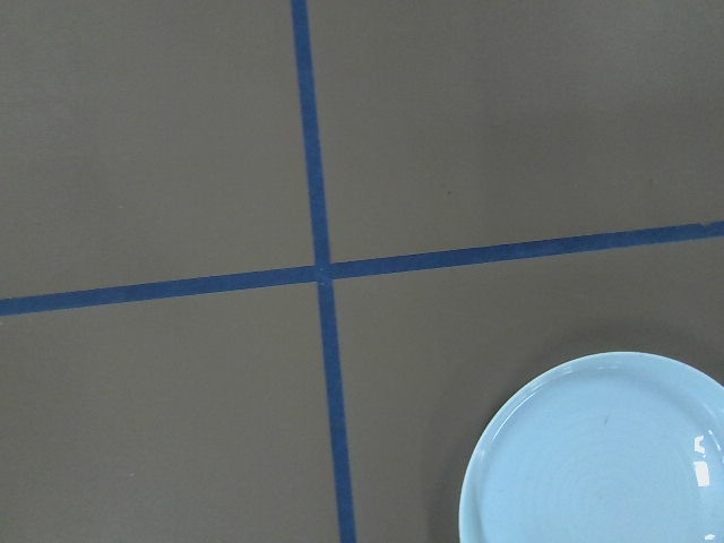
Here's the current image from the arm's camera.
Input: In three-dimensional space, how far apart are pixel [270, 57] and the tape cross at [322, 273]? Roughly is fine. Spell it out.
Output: thirteen centimetres
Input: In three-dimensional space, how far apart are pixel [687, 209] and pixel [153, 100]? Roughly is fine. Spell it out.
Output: thirty-two centimetres
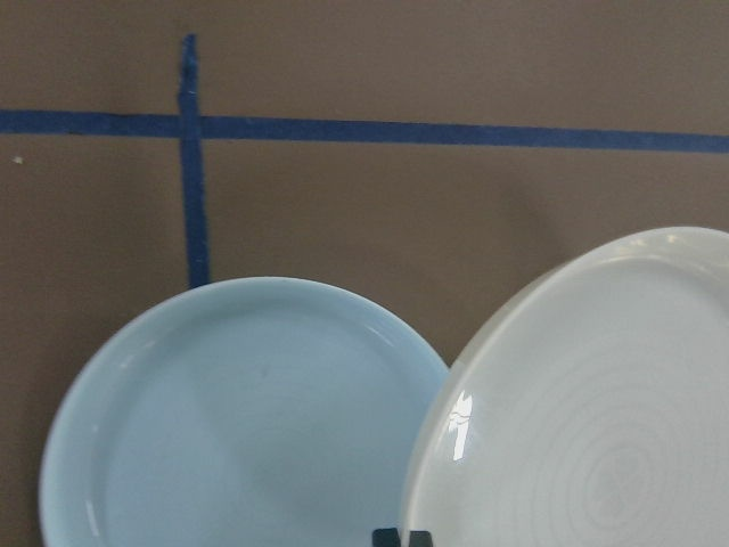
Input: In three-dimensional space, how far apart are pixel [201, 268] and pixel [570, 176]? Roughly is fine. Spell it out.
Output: nineteen centimetres
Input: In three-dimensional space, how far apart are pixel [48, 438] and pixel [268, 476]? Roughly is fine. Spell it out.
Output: nine centimetres
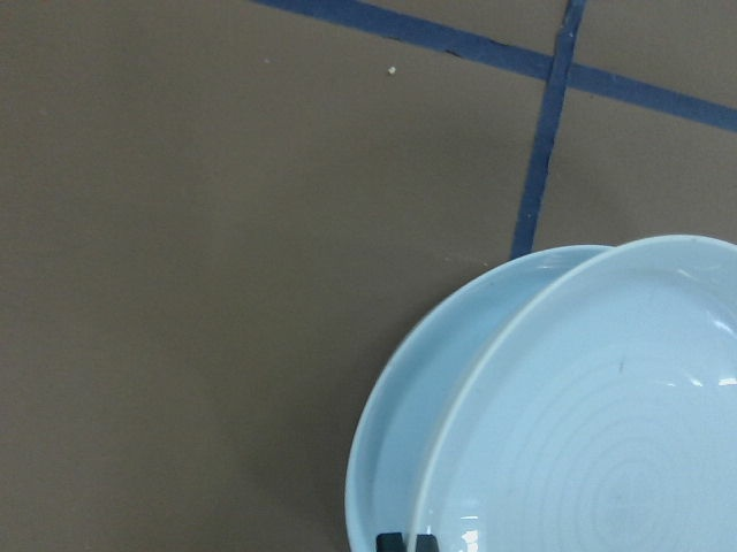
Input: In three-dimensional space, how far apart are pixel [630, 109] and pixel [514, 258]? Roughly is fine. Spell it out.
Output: eight centimetres
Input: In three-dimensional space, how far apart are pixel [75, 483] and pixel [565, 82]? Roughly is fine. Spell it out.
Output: twenty-five centimetres
